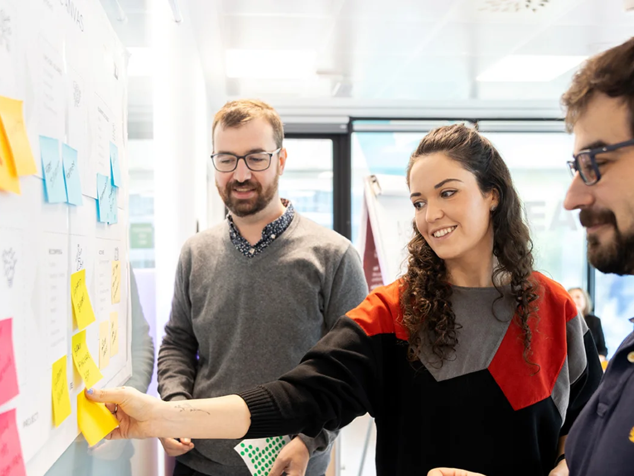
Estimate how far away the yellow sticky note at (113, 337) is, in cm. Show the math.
Opposite edges: (114, 311), (114, 356)
Real span ≈ 8.7 cm
Apparent span = 356 − 311 = 45 px
Focal length ≈ 600 px
Depth = focal length × real span ÷ apparent span = 600 × 8.7 ÷ 45 = 116.0 cm
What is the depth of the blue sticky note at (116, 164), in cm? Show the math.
Opposite edges: (113, 142), (117, 187)
Real span ≈ 8.6 cm
Apparent span = √((117 − 113)² + (187 − 142)²) = 45 px
Depth = focal length × real span ÷ apparent span = 600 × 8.6 ÷ 45 = 114.7 cm
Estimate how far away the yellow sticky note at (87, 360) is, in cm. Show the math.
Opposite edges: (74, 334), (94, 385)
Real span ≈ 8.6 cm
Apparent span = √((94 − 74)² + (385 − 334)²) = 55 px
Depth = focal length × real span ÷ apparent span = 600 × 8.6 ÷ 55 = 93.8 cm
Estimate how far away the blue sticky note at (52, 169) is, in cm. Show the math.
Opposite edges: (48, 136), (56, 202)
Real span ≈ 8.7 cm
Apparent span = √((56 − 48)² + (202 − 136)²) = 66 px
Depth = focal length × real span ÷ apparent span = 600 × 8.7 ÷ 66 = 79.1 cm
